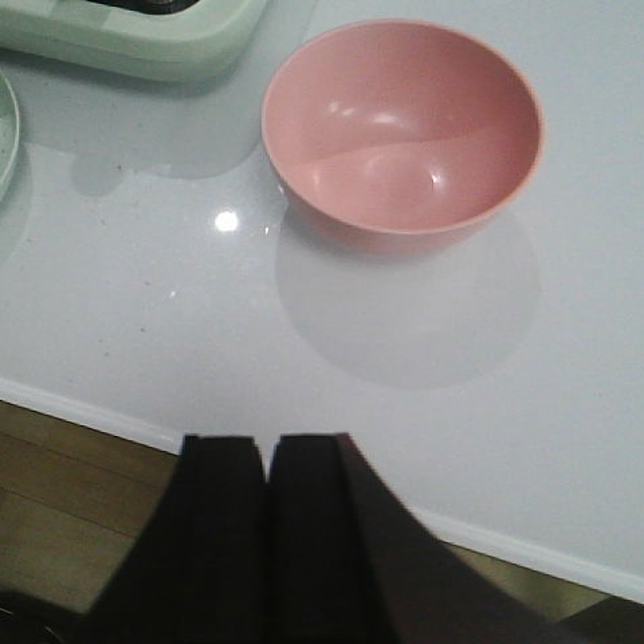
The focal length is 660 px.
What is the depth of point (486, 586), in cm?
7.1
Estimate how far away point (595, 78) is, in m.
0.408
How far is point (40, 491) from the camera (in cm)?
109.5
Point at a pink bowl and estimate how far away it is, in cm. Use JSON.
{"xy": [403, 130], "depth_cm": 35.6}
